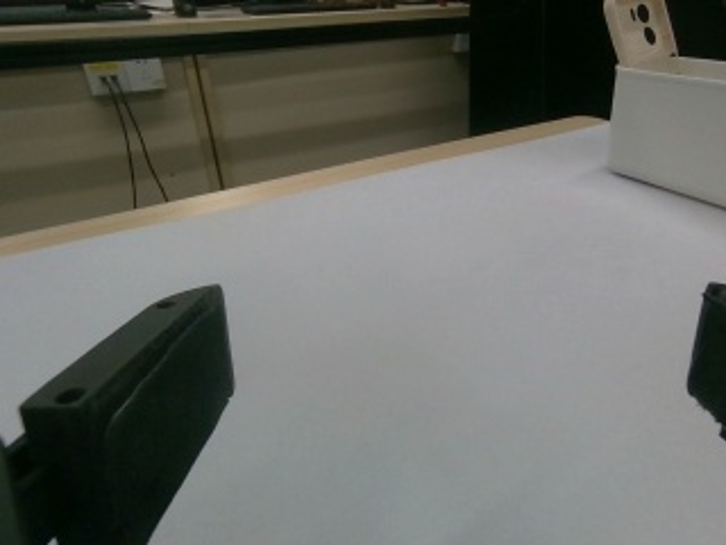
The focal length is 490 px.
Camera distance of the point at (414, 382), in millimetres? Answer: 231 mm
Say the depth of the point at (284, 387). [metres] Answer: 0.236 m
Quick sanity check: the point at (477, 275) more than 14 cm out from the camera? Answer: Yes
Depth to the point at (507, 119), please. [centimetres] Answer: 140.8 cm
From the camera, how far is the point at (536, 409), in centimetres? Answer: 21.1 cm
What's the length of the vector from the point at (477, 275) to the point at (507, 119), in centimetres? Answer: 123.9 cm
